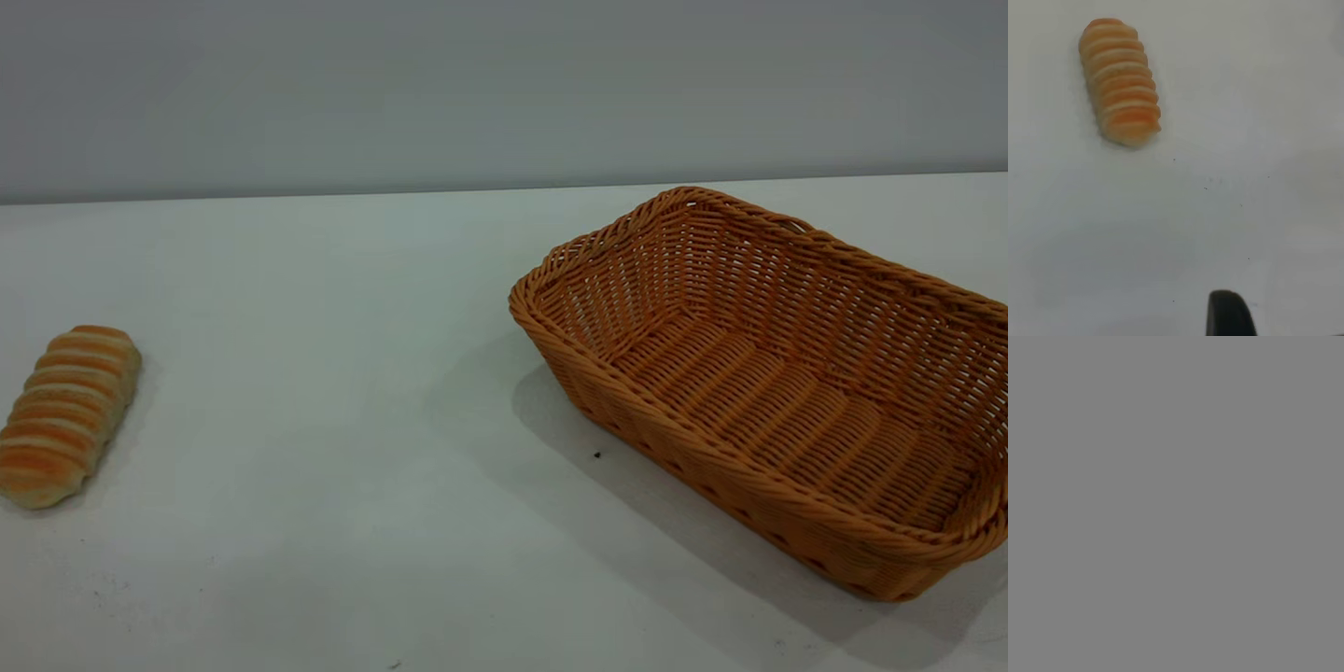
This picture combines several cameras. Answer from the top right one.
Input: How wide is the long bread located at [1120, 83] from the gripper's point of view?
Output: 2.4 inches
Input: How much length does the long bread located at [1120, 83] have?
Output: 5.0 inches
